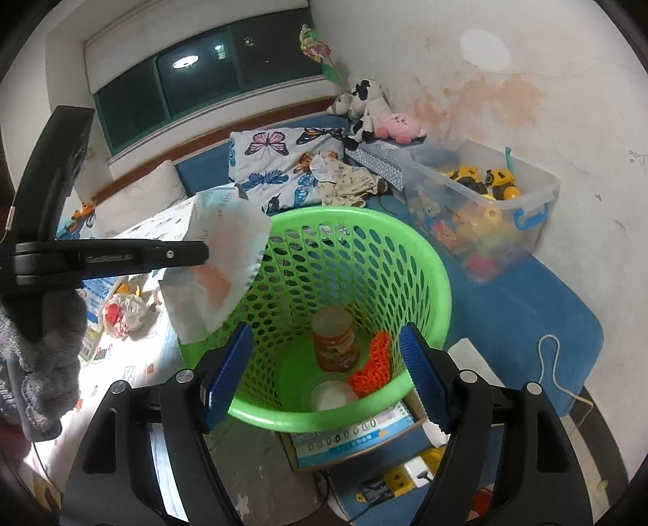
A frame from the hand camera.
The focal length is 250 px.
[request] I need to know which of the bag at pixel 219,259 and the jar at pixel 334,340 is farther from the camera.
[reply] The jar.
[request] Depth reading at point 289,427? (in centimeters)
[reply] 13.2cm.
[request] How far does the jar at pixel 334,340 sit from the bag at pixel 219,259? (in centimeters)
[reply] 21.3cm.
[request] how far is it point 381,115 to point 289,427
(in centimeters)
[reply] 120.9cm.
